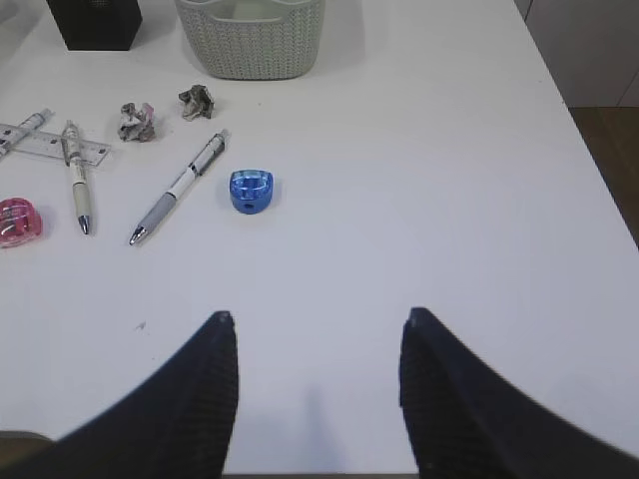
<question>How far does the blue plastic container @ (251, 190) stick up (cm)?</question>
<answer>1.7</answer>
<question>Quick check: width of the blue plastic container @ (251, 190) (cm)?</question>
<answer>3.5</answer>
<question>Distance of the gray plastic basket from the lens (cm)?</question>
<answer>48.9</answer>
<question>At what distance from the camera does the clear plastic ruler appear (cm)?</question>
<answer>46.9</answer>
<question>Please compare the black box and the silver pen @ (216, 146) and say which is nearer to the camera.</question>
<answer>silver pen</answer>
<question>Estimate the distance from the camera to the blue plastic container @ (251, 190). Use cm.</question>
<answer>41.8</answer>
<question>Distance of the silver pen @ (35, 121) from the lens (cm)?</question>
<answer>48.7</answer>
